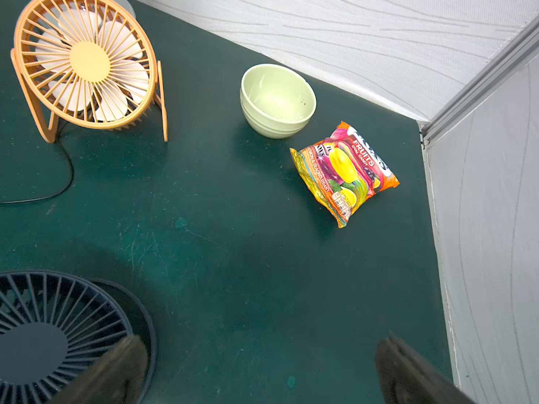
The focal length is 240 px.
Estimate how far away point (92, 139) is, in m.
0.334
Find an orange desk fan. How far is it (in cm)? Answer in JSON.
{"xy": [84, 64], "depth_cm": 27.2}
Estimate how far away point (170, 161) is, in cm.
35.0
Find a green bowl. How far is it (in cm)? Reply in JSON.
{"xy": [277, 99], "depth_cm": 42.7}
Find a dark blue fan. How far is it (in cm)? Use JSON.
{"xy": [12, 339], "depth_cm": 15.3}
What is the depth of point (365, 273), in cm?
35.1
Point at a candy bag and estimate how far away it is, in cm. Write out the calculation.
Pixel: (344, 170)
Endpoints: (311, 192), (370, 147)
Apparent size = √((370 - 311)² + (192 - 147)²) = 74 px
True size ≈ 12.0 cm
Depth = focal length · true size / apparent size = 240 · 12.0 / 74 = 38.9 cm
